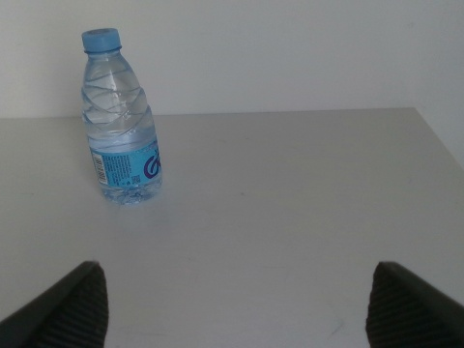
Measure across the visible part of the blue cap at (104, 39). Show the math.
True size: about 3.1 cm
Endpoints: (83, 43), (119, 37)
Size in pixels = sqrt((119 - 83)^2 + (43 - 37)^2) = 36 px
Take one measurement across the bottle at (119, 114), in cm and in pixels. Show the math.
True size: about 6.1 cm
Endpoints: (84, 123), (150, 108)
Size in pixels = sqrt((150 - 84)^2 + (123 - 108)^2) = 68 px
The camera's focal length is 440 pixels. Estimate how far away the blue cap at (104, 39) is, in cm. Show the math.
Depth = focal length * true size / size in pixels = 440 * 3.1 / 36 = 37.9 cm
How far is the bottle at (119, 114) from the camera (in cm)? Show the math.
Depth = focal length * true size / size in pixels = 440 * 6.1 / 68 = 39.5 cm
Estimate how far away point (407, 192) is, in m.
0.429
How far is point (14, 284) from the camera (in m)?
0.350
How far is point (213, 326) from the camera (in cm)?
29.8
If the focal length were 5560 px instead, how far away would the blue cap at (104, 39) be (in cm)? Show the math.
Depth = focal length * true size / size in pixels = 5560 * 3.1 / 36 = 478.8 cm
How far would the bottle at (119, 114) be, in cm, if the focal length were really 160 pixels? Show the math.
Depth = focal length * true size / size in pixels = 160 * 6.1 / 68 = 14.4 cm
